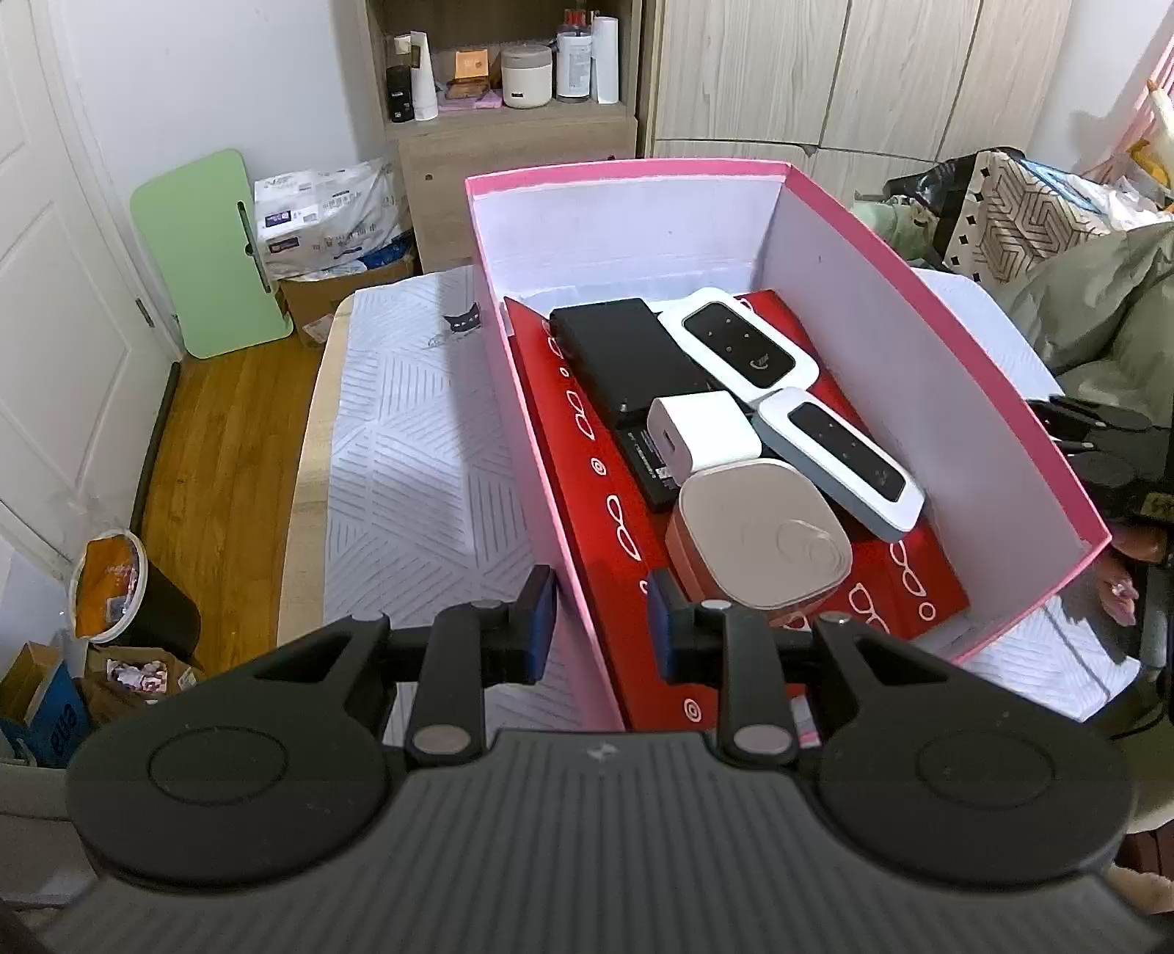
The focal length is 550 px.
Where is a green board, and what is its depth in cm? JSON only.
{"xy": [213, 250], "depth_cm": 109.6}
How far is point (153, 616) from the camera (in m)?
0.717
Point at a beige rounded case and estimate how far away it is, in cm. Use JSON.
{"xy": [764, 536], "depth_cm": 22.4}
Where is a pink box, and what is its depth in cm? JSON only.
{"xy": [918, 323], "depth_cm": 23.8}
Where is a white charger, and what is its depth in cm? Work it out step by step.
Location: (701, 434)
Edge pixels: (655, 447), (744, 415)
Apparent size = √((744 - 655)² + (447 - 415)²) = 95 px
True size ≈ 4.7 cm
Distance from the camera = focal length × true size / apparent size = 550 × 4.7 / 95 = 27.2 cm
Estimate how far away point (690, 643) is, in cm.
9.5
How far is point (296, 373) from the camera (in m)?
1.284
